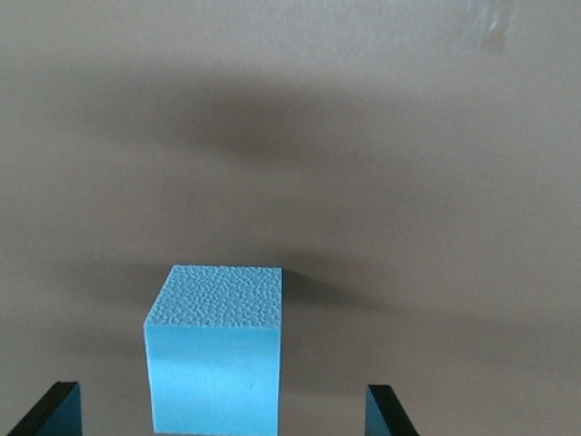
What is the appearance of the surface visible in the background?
It is a plain, greyish-brown surface with soft shadows across it.

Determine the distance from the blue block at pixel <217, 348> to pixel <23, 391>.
16.8 cm.

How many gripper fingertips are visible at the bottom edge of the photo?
Two fingertips

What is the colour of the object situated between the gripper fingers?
The object is bright light blue.

